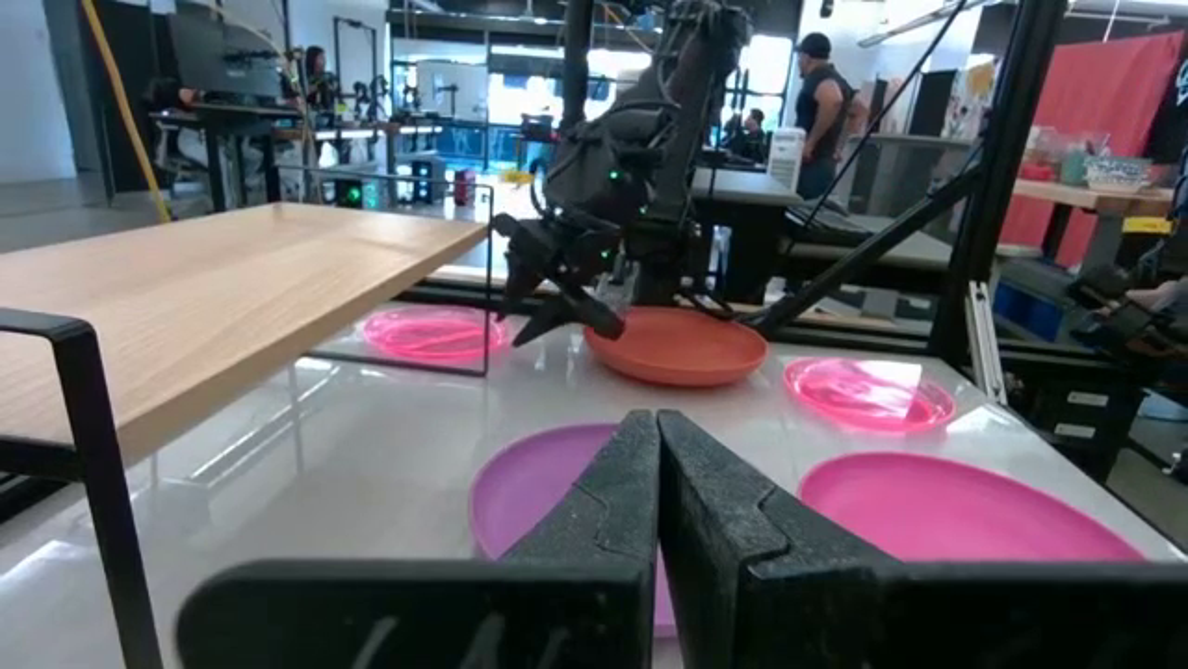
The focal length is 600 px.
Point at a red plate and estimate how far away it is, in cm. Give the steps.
Position in the image: (678, 348)
Edges: (589, 347), (767, 347)
Span in pixels = 767 - 589 = 178 px
Physical span ≈ 19.2 cm
Distance = focal length * physical span / span in pixels = 600 * 19.2 / 178 = 64.7 cm
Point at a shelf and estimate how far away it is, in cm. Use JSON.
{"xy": [205, 296], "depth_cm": 28.8}
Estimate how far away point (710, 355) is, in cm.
66.4
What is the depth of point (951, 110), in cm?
467.5
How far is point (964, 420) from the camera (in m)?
0.57
